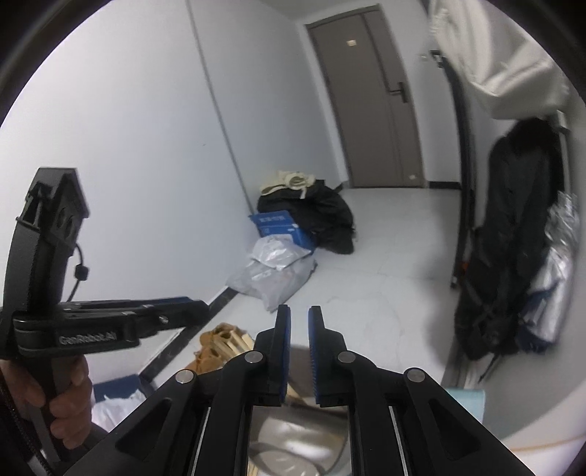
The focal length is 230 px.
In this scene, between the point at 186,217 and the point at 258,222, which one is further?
the point at 258,222

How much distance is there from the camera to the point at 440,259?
107.1 centimetres

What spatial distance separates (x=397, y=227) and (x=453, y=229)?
0.407m

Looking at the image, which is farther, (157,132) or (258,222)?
(258,222)

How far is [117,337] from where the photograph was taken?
0.078 m

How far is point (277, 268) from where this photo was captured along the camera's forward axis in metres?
1.173

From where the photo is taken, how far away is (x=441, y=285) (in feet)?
3.013

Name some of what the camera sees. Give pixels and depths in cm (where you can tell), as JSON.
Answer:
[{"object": "wooden utensils", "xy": [238, 344], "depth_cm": 89.0}, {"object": "holder", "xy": [293, 447]}]

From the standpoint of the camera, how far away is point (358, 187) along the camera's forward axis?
240.5cm

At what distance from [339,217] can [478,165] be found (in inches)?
31.93

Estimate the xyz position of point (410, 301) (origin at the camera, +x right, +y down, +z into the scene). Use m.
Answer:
(0.499, 0.213, 0.911)

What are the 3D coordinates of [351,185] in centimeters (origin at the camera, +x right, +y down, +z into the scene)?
(59.4, -78.6, 245.7)

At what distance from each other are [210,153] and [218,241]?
0.489m

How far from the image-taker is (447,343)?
0.667m

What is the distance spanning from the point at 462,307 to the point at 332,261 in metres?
1.016

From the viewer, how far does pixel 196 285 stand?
108.5 centimetres

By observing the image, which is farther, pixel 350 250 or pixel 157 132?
pixel 350 250

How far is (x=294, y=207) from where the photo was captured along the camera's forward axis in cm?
121.3
